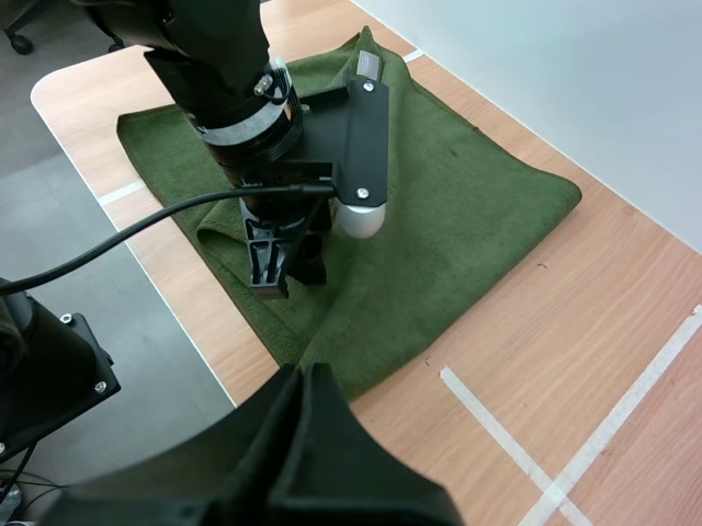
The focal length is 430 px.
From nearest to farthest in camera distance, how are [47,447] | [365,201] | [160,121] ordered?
1. [365,201]
2. [160,121]
3. [47,447]

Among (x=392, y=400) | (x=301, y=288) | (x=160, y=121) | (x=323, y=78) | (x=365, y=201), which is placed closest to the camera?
(x=365, y=201)

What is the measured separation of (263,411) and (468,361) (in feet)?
0.97

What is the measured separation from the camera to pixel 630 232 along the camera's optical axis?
441 mm

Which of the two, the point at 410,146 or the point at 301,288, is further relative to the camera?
the point at 410,146

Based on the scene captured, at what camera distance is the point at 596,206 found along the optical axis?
0.46 metres

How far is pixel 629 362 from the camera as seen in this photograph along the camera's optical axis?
36.5cm

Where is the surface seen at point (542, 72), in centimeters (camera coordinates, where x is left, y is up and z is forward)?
(-20.6, 21.4, 46.5)

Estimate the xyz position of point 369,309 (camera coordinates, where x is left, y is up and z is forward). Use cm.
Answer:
(-1.1, -3.7, 36.2)

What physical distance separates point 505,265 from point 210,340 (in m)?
0.27

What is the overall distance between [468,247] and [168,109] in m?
0.36

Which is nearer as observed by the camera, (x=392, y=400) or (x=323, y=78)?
(x=392, y=400)

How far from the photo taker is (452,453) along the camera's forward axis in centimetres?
31.5

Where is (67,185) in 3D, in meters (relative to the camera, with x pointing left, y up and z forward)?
(0.912, 0.256, 1.332)

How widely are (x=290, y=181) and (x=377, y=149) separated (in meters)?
0.06

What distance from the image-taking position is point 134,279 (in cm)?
118.8

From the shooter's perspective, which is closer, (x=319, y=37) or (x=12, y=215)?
(x=319, y=37)

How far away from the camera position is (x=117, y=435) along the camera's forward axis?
0.98 metres

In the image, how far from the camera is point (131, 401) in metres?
1.02

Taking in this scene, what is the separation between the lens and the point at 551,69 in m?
0.46

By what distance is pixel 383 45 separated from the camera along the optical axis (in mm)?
580

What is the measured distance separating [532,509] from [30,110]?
6.209 feet

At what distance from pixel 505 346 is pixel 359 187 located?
0.21m
